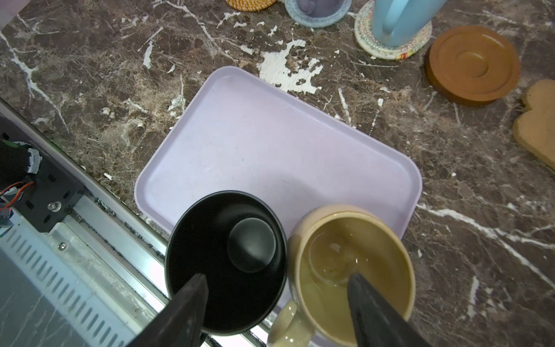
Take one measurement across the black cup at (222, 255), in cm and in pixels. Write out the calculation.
True span: about 8.9 cm
Edge pixels: (183, 214), (273, 308)
Apparent span = sqrt((273 - 183)^2 + (308 - 214)^2) = 130 px
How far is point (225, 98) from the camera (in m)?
0.281
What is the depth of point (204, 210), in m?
0.159
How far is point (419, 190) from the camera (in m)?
0.222
